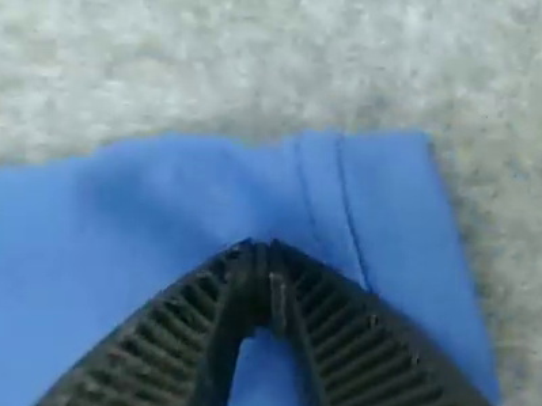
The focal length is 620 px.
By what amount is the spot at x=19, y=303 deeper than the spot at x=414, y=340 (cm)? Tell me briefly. Looks like 3.2 cm.
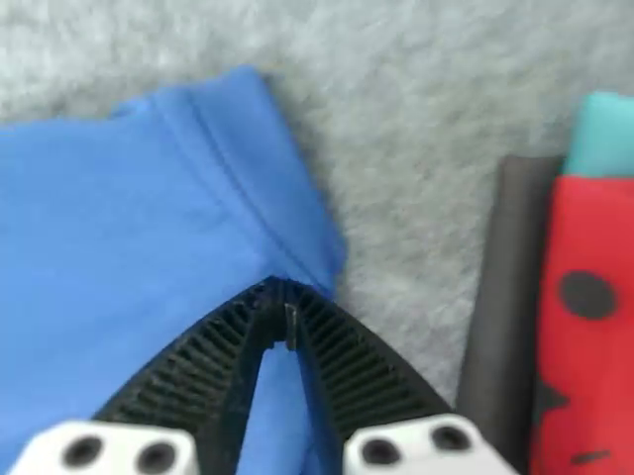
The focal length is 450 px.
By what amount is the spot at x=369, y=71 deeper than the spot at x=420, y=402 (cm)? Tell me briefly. Looks like 2.1 cm.
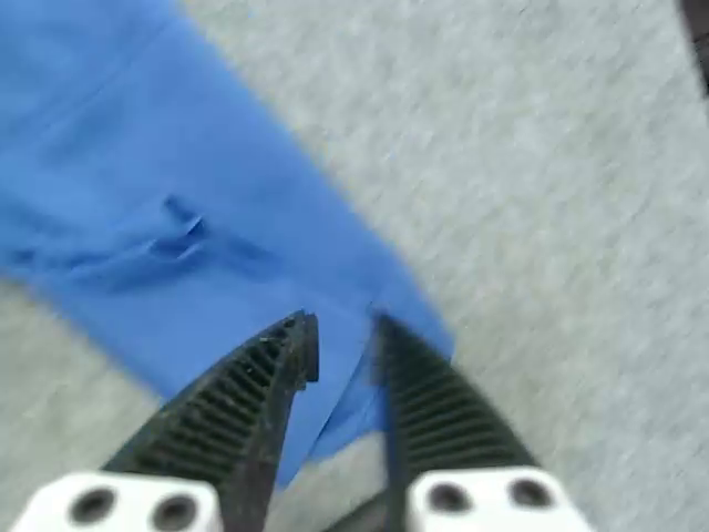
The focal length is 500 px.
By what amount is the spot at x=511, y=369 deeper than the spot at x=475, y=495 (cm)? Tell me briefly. Looks like 20.4 cm.
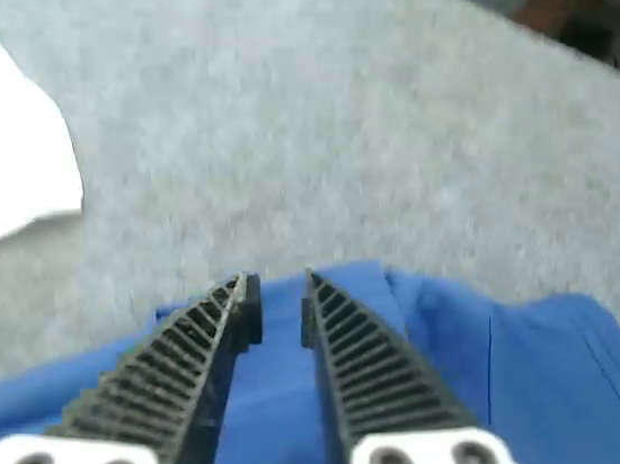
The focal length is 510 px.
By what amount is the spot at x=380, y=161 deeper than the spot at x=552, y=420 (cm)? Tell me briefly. Looks like 3.8 cm.
